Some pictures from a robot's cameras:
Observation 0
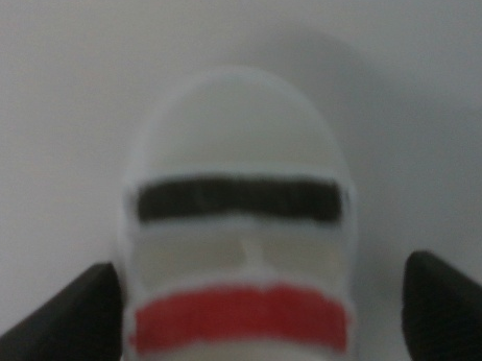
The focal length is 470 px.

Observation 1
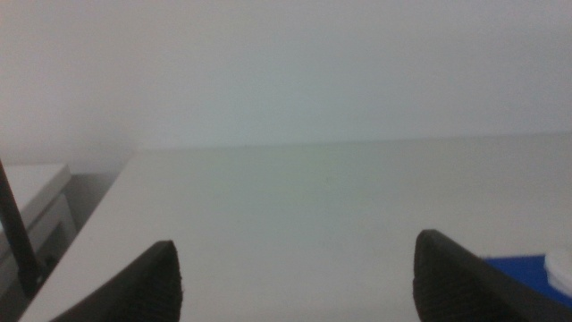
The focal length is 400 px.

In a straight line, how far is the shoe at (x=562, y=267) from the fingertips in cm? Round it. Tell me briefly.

The Euclidean distance from the gripper fingertips to the shoe at (x=562, y=267) is 36 cm.

